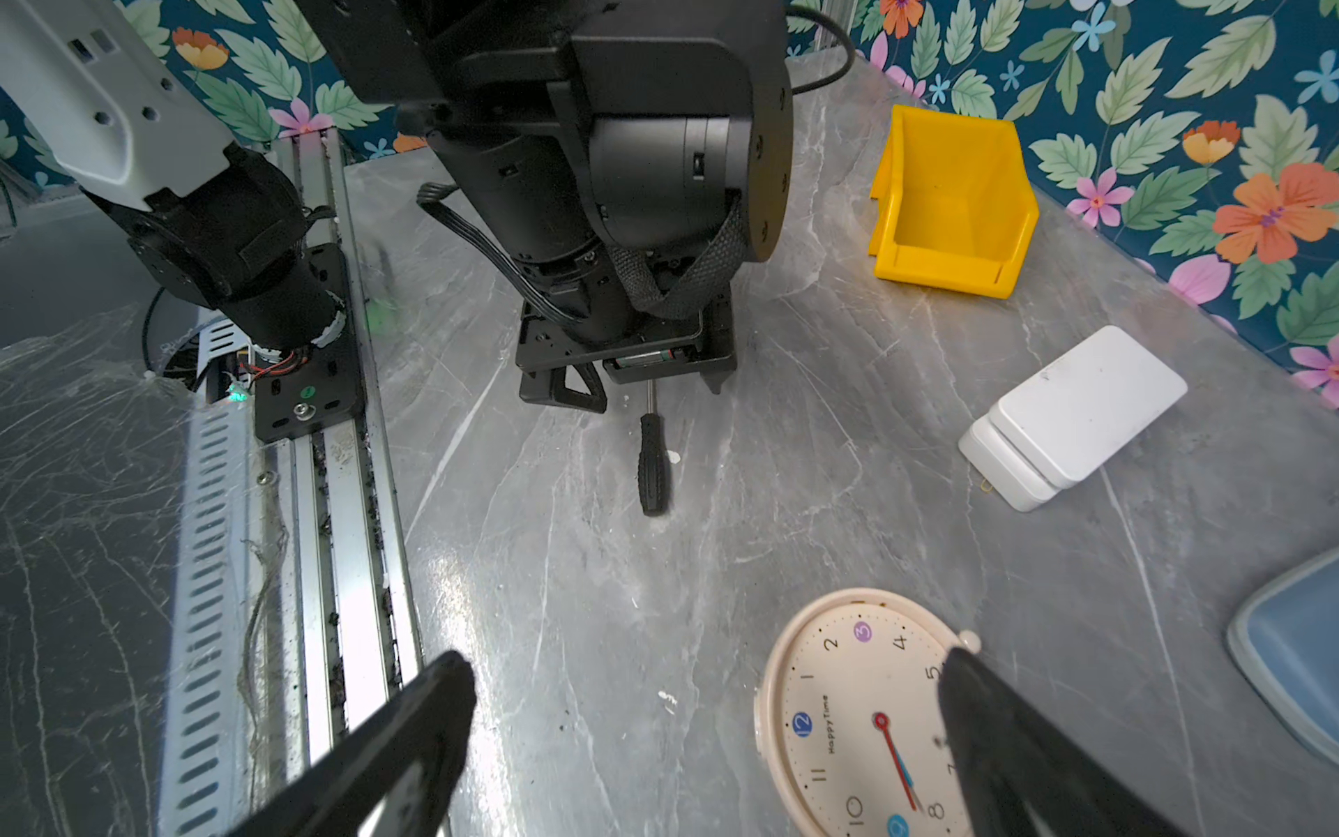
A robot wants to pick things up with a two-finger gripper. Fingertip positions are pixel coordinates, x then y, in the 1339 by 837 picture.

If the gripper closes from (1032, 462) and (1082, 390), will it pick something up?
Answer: No

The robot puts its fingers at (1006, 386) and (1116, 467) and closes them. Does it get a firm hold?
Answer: Yes

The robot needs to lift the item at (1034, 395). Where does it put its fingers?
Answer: [[1018, 376], [1119, 468]]

